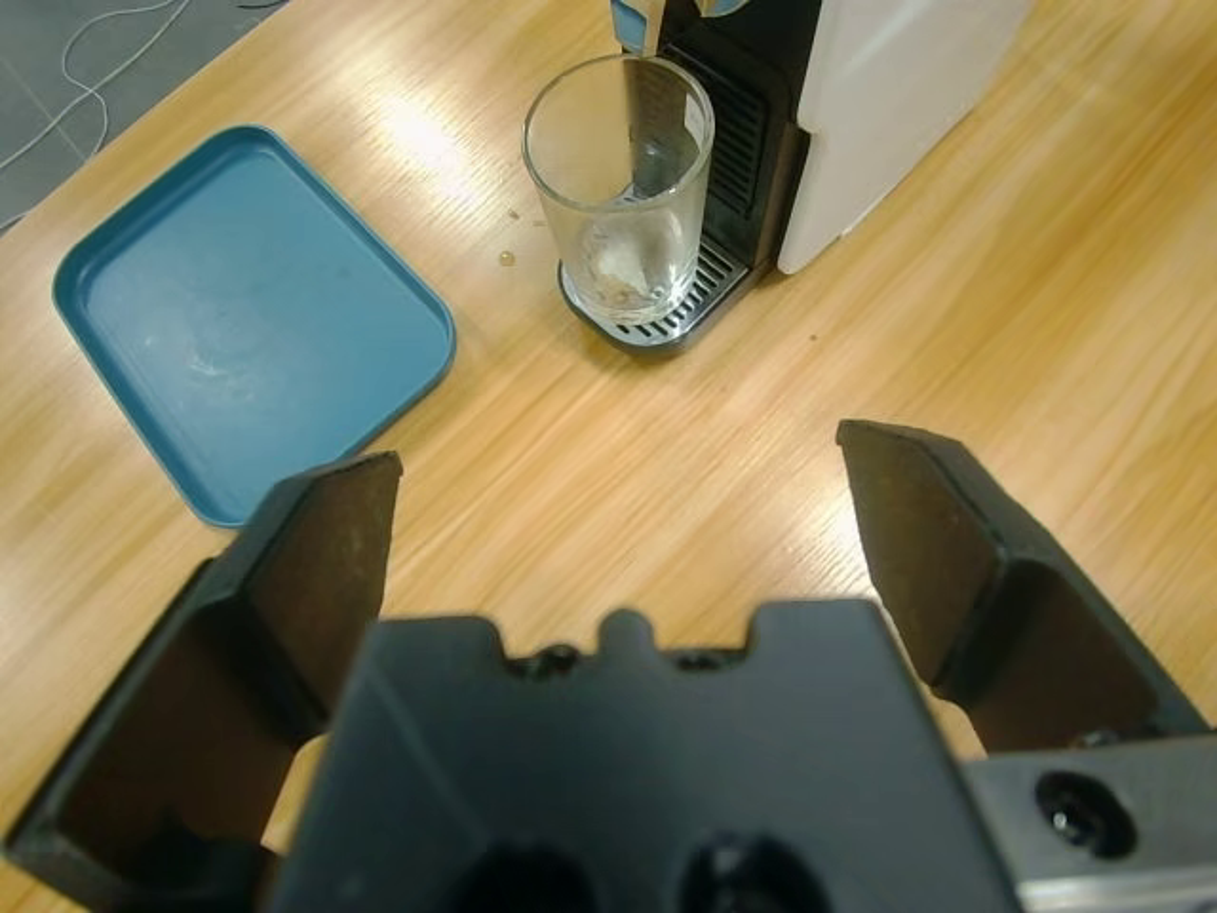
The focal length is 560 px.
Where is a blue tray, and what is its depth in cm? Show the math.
Position in the image: (259, 333)
Edges: (129, 415), (366, 228)
Span in pixels = √((366 − 129)² + (415 − 228)²) = 302 px
Actual span ≈ 17.1 cm
Depth = focal length × actual span ÷ span in pixels = 560 × 17.1 ÷ 302 = 31.7 cm
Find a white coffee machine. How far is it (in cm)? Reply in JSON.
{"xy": [833, 94], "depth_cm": 19.5}
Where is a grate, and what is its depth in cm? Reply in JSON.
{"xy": [719, 271], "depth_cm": 28.7}
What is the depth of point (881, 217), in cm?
31.6
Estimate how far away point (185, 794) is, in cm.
6.5
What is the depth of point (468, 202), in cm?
34.1
